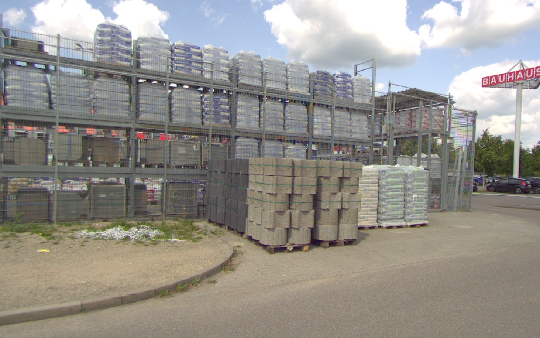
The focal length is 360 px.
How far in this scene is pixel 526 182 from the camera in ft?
112

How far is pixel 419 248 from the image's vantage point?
6.98 m

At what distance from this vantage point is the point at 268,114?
11498 millimetres

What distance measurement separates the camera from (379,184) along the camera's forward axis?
31.5ft

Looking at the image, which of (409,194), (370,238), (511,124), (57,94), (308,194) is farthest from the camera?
(511,124)

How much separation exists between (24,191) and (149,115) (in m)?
3.30

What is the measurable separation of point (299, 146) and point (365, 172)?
3252 mm

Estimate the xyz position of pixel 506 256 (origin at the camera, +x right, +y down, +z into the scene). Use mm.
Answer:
(4283, 1525, 6433)

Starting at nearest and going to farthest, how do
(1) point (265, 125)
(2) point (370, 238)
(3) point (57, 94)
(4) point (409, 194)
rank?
(2) point (370, 238) → (3) point (57, 94) → (4) point (409, 194) → (1) point (265, 125)

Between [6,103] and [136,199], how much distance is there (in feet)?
11.4

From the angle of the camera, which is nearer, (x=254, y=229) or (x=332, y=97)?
(x=254, y=229)

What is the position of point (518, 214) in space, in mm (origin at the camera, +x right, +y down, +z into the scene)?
(9164, 1601, 13146)

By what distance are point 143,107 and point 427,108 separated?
1187cm

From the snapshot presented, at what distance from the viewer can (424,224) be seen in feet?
33.2

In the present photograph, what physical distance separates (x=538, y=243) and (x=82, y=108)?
35.9 feet

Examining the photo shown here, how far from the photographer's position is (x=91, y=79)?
907 cm

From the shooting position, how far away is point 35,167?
8.53 meters

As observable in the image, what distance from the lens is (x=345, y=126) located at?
12960mm

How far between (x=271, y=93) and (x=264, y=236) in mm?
5952

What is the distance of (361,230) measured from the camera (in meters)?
8.80

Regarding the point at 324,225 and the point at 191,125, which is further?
the point at 191,125

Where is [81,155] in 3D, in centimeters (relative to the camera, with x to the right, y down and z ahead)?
(-483, -34, 945)

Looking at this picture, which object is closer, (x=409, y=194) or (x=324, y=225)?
(x=324, y=225)
